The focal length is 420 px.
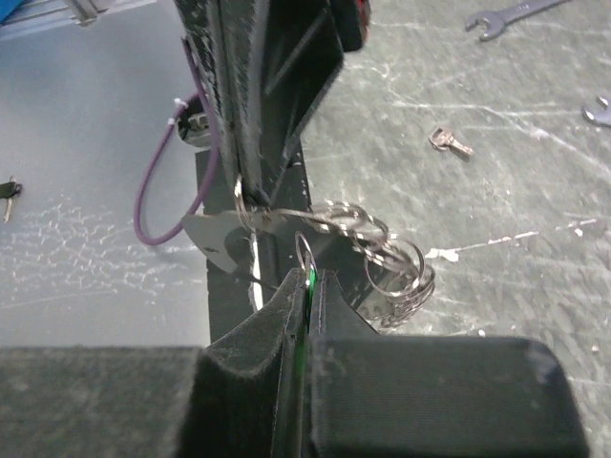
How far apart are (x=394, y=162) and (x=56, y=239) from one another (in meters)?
0.404

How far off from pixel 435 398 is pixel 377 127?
1.568ft

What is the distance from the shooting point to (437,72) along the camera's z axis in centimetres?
49.9

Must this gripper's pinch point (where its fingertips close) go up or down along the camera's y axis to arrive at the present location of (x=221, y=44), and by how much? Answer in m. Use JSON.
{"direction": "up", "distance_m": 0.078}

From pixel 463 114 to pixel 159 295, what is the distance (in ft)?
1.285

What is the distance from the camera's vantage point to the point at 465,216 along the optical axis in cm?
41.7

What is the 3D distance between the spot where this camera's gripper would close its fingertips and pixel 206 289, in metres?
0.309

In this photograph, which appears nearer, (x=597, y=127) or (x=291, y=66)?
(x=291, y=66)

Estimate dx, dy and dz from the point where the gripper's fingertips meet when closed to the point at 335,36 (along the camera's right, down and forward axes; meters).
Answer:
(0.009, -0.097, 0.020)

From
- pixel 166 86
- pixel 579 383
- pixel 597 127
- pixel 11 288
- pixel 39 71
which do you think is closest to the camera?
pixel 579 383

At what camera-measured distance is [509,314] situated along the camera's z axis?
37.0cm

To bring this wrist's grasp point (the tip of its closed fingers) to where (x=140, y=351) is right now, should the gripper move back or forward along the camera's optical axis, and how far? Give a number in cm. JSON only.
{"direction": "back", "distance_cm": 11.5}

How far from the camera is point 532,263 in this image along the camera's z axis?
0.385 m

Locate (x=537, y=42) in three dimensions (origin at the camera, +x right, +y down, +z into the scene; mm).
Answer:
(286, -231, 490)

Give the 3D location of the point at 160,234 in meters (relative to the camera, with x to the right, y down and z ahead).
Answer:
(-0.162, 0.006, 0.477)

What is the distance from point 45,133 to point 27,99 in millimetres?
82

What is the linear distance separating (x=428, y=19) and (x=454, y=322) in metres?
0.400

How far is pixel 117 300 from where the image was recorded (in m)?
0.453

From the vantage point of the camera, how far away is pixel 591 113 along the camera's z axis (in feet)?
1.426

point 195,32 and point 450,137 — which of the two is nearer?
point 195,32

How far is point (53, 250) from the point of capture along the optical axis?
0.497 metres

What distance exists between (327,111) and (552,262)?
0.301 meters

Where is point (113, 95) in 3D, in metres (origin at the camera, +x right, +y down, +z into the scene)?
(-0.264, -0.184, 0.584)

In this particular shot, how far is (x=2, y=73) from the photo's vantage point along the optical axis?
25.71 inches

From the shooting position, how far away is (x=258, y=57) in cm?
13.3

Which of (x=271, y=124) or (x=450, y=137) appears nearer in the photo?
(x=271, y=124)

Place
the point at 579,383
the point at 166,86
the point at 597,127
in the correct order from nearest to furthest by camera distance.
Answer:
the point at 579,383 < the point at 597,127 < the point at 166,86
